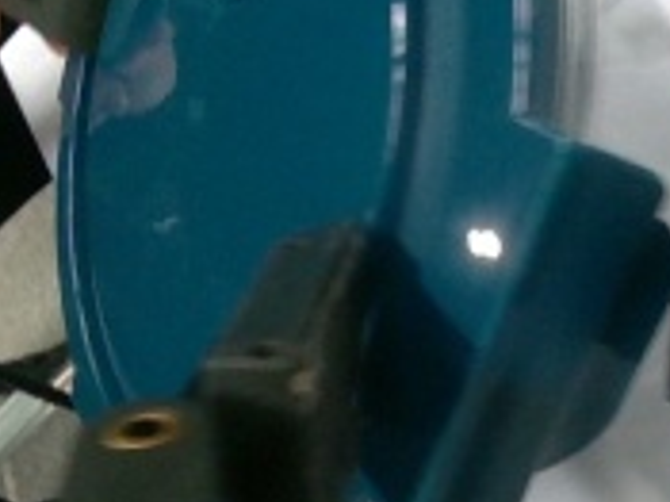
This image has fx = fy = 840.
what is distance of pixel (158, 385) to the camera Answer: 17.5 centimeters
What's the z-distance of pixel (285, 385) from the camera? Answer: 7.3 centimeters
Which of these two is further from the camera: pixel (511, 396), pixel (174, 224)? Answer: pixel (174, 224)
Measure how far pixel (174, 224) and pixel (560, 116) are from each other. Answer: 9.3 centimeters
